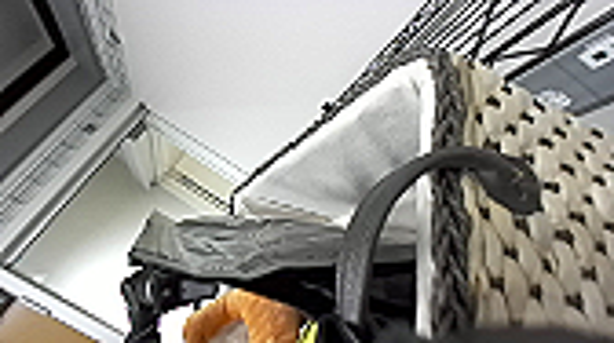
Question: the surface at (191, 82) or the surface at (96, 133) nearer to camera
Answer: the surface at (191, 82)

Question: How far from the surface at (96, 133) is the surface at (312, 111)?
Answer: 103.1 cm

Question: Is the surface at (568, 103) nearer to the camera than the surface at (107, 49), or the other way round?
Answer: the surface at (568, 103)

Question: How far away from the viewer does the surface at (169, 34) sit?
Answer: 101.3 cm

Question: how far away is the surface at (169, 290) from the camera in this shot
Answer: 46.3 cm

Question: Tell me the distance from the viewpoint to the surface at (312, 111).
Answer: 100.4 cm

